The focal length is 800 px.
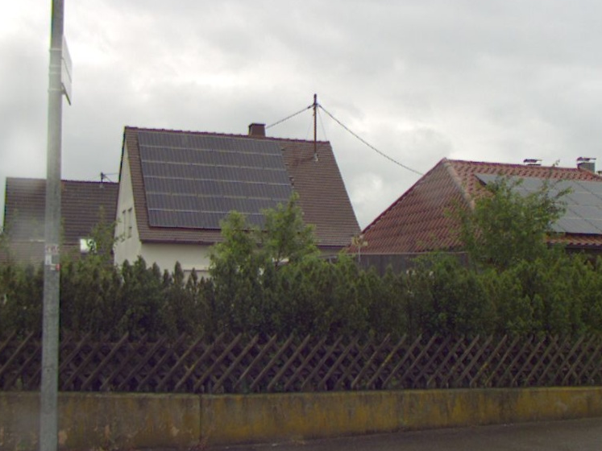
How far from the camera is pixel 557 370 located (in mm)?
9702

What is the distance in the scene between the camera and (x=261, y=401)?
7.84m

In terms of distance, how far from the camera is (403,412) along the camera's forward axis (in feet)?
27.8

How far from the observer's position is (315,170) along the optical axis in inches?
1383

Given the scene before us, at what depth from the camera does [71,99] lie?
7.52 meters

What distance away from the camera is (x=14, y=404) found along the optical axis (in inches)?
291

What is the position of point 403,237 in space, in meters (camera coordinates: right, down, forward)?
(2.76, 0.34, 22.42)

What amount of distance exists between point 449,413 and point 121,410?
355 cm

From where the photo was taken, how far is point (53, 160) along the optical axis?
7.17 m

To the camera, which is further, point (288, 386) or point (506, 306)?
point (506, 306)

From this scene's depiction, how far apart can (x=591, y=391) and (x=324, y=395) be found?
334 centimetres

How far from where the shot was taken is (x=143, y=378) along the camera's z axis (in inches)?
303

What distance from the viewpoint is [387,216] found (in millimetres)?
24373

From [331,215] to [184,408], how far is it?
26.0m

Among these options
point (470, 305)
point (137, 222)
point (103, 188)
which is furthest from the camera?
point (103, 188)

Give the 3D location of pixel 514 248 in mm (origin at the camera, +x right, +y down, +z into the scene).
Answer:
(3715, 401, 14567)

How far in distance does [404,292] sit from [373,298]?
1.91 feet

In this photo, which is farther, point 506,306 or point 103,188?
point 103,188

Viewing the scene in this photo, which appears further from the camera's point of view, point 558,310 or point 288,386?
point 558,310

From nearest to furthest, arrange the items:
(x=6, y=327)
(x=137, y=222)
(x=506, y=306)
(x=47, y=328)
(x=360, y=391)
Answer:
(x=47, y=328) → (x=6, y=327) → (x=360, y=391) → (x=506, y=306) → (x=137, y=222)

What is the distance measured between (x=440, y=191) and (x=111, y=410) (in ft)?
51.7

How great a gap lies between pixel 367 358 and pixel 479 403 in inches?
51.5

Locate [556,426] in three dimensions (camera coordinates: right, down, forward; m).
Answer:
(2.76, 2.12, 8.97)
